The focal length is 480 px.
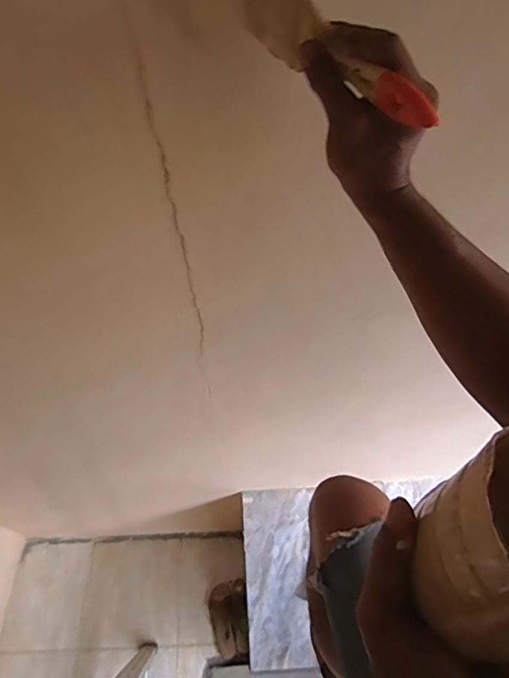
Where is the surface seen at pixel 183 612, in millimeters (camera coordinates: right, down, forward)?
(-281, 1057, 2028)

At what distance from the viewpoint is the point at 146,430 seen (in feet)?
4.18

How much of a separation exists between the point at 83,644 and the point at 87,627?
0.05 metres

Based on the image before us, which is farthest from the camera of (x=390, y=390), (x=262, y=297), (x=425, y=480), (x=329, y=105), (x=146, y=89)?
(x=425, y=480)

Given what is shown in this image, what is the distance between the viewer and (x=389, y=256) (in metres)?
0.40

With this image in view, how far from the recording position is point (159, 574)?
2.10 meters

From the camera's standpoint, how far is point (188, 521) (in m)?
2.19

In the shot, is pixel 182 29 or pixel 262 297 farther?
pixel 262 297

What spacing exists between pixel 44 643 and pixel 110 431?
131.6 cm

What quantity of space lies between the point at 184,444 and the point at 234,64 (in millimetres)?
1087

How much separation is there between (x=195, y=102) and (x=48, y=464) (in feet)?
4.26

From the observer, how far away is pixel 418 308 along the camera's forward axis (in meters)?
0.41

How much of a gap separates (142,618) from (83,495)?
0.58 metres

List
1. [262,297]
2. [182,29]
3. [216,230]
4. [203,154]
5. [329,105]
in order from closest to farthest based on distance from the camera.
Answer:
[329,105] < [182,29] < [203,154] < [216,230] < [262,297]

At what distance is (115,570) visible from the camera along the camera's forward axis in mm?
2114

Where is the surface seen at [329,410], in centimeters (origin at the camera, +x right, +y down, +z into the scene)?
(18.6, 17.0, 122.1)

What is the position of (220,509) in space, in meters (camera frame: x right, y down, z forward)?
(-0.148, 0.721, 2.169)

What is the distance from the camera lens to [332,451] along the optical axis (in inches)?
55.72

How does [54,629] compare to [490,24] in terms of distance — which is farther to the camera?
[54,629]

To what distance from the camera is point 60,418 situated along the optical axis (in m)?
1.20

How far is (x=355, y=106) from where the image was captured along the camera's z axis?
0.33 metres

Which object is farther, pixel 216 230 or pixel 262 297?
pixel 262 297

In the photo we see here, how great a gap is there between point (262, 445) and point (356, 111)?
112.1cm
